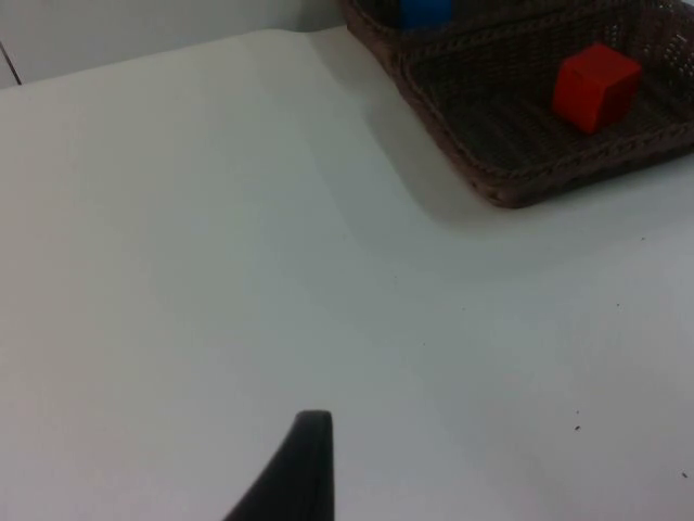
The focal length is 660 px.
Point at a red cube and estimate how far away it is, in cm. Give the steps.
Pixel: (593, 87)
Opposite edges: (559, 71), (629, 106)
Size in the image = sqrt((629 - 559)^2 + (106 - 71)^2) = 78 px
Real size: about 7.0 cm
Depth = focal length * real size / size in the image = 660 * 7.0 / 78 = 59.2 cm
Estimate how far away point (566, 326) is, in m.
0.475
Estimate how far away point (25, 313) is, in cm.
50.3
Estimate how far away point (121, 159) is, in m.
0.615
